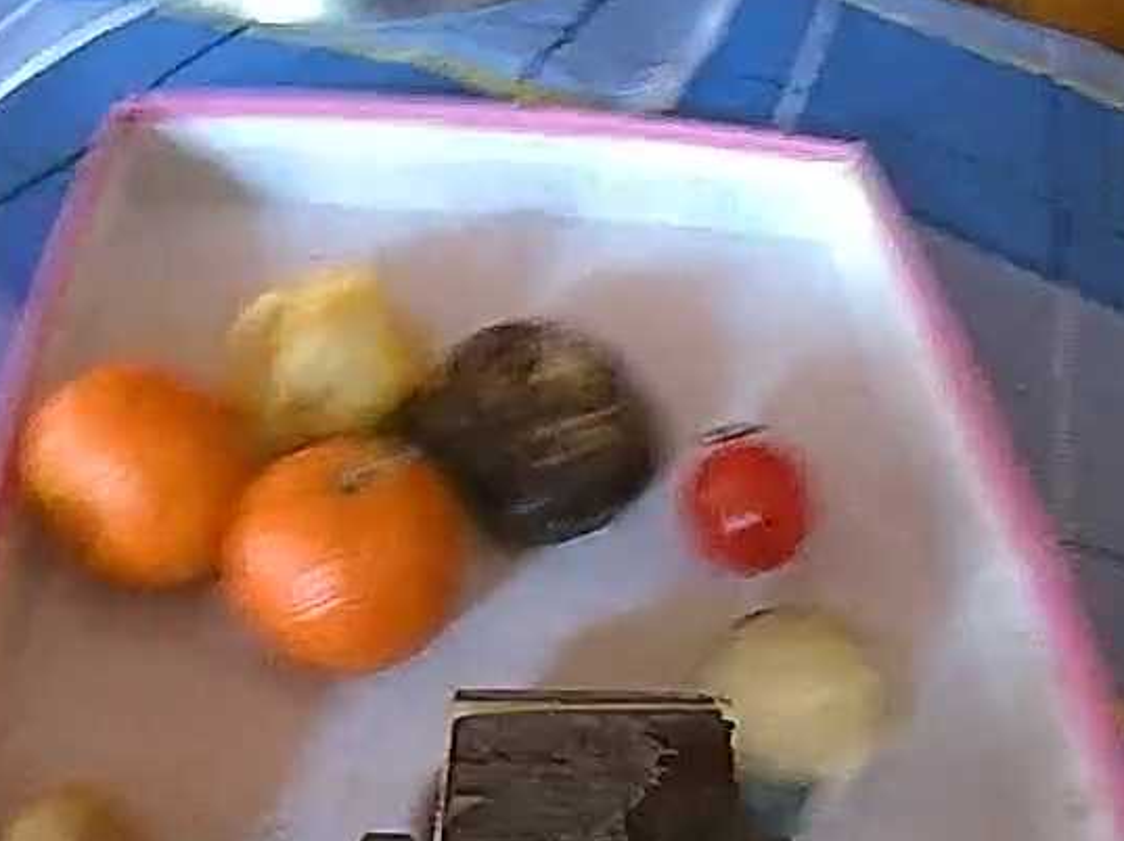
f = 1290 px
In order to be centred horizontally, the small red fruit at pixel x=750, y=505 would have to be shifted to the left.
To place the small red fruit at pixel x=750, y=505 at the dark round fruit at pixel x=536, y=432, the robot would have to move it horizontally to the left in the image.
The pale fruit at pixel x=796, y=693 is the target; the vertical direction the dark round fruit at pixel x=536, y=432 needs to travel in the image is down.
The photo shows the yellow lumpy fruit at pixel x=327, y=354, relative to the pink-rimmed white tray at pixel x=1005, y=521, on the left.
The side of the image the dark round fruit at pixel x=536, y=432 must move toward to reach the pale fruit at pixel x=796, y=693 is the right.
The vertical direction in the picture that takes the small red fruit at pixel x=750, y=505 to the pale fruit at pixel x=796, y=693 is down.
